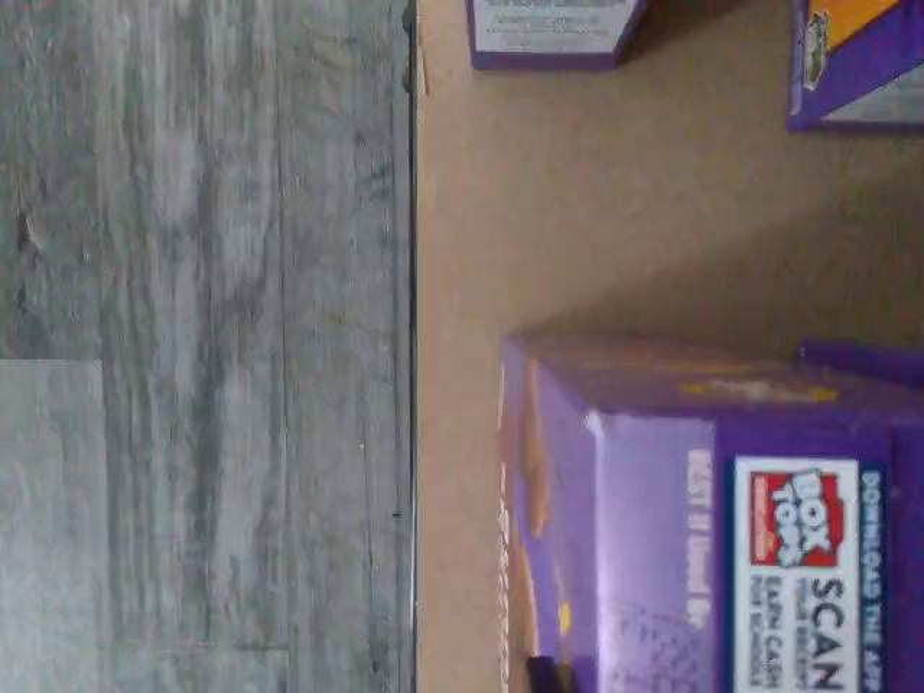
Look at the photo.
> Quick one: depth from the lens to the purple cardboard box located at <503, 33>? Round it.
approximately 25 cm
